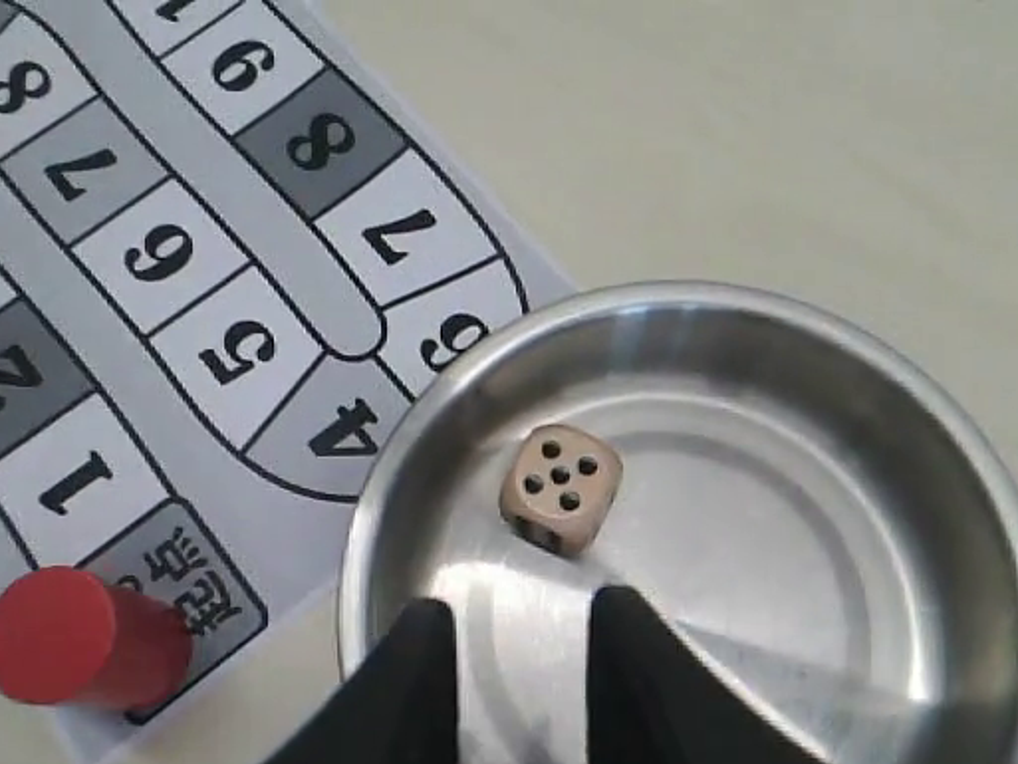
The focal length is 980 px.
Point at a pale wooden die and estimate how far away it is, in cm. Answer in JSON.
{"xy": [562, 489], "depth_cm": 27.2}
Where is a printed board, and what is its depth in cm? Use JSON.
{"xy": [88, 258], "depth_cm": 34.2}
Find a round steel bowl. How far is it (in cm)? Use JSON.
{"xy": [961, 477], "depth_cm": 26.4}
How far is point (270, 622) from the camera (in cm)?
29.7
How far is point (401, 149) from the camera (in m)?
0.35
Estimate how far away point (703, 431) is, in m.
0.31
